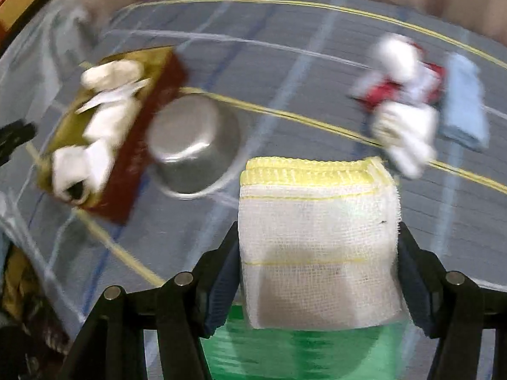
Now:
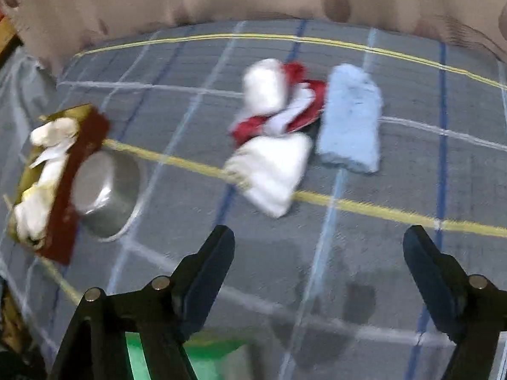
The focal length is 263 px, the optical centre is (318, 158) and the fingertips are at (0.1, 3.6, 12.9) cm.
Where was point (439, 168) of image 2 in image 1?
out of view
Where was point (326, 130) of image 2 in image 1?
[455, 107]
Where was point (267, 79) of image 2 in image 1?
[406, 51]
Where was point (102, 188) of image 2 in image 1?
[199, 133]
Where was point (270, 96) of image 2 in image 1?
[409, 68]
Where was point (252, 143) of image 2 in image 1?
[392, 107]
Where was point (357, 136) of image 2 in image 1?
[473, 116]
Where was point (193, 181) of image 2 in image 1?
[314, 139]
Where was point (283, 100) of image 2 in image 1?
[417, 74]
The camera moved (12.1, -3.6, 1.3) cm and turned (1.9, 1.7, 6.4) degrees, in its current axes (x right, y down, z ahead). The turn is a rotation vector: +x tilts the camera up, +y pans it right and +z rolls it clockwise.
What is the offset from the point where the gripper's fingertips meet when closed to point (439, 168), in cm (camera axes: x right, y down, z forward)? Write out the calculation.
Same point in image 1: out of view, so can't triangulate
Depth by eye ≈ 25.7 cm
Right of the camera ≈ 12.7 cm
Down from the camera ≈ 1.0 cm
Offset = (right, down, depth) - fingertips = (12.7, 1.0, 25.7) - (0.1, 3.6, 12.9) = (12.6, -2.6, 12.8) cm
If I closed now, would that point be between the fingertips? no
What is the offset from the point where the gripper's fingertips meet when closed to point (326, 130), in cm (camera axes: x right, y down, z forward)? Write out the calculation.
Same point in image 1: (455, 107)
Lens distortion: too large to triangulate
Depth by eye ≈ 24.4 cm
Right of the camera = (x - centre x) · depth / focal length = (326 - 318) · 24.4 / 263 = 0.7 cm
Down from the camera = (y - centre y) · depth / focal length = (130 - 158) · 24.4 / 263 = -2.6 cm
Offset = (right, down, depth) - fingertips = (0.7, -2.6, 24.4) - (0.1, 3.6, 12.9) = (0.6, -6.2, 11.5) cm
If I closed now, would that point be between the fingertips? no
